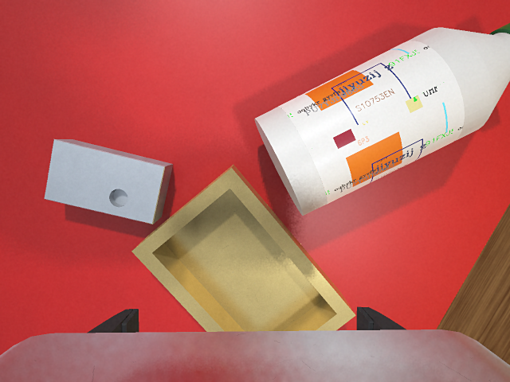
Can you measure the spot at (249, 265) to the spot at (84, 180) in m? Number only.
0.119

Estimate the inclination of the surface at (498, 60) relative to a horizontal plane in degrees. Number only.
31

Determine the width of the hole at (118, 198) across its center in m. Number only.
0.011

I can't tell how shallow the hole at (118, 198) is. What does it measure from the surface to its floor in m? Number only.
0.006

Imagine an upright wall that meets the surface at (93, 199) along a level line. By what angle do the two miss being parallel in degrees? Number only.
90

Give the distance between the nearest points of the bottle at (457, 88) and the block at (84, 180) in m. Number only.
0.062

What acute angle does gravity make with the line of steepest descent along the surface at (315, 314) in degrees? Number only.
0

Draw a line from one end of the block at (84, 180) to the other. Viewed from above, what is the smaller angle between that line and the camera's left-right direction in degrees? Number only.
14

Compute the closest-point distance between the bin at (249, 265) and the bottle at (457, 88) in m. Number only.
0.014

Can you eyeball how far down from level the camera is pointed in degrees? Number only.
81

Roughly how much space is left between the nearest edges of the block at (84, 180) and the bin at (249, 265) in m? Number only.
0.004

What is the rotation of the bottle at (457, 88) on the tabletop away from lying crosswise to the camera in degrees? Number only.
27

